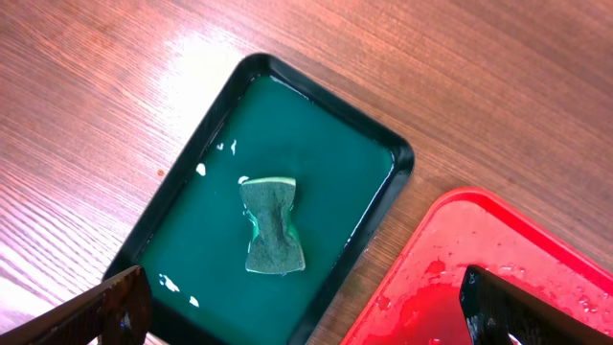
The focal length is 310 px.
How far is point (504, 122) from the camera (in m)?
0.333
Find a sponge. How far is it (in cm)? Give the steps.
Pixel: (275, 257)
Edges: (268, 177), (275, 273)
Apparent span = sqrt((275 - 268)^2 + (273 - 177)^2) = 96 px
Actual span: about 9.1 cm
Depth = focal length * actual span / apparent span = 310 * 9.1 / 96 = 29.4 cm
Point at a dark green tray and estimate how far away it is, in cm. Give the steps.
Pixel: (280, 129)
Edges: (172, 168), (344, 278)
Apparent span = sqrt((344 - 172)^2 + (278 - 168)^2) = 204 px
Actual span: about 20.1 cm
Depth = focal length * actual span / apparent span = 310 * 20.1 / 204 = 30.5 cm
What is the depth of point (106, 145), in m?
0.315
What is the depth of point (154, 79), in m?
0.319
